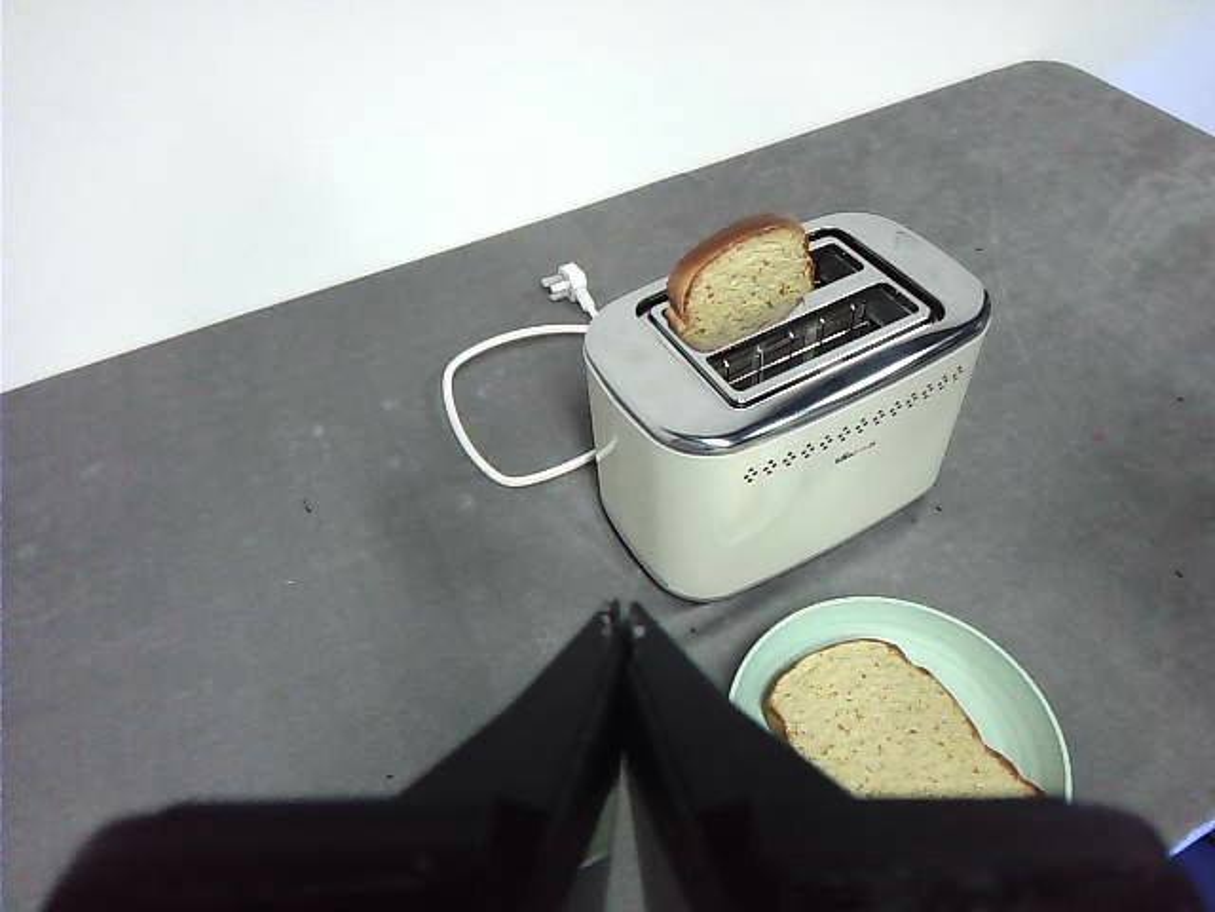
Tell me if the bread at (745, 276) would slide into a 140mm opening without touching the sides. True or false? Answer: true
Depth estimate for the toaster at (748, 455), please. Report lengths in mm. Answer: 485mm
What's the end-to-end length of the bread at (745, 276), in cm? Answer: 9.9cm
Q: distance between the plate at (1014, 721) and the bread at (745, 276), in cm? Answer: 31.9cm
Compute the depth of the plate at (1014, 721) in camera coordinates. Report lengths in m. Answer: 0.528m
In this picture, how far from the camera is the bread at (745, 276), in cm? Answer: 53.7cm
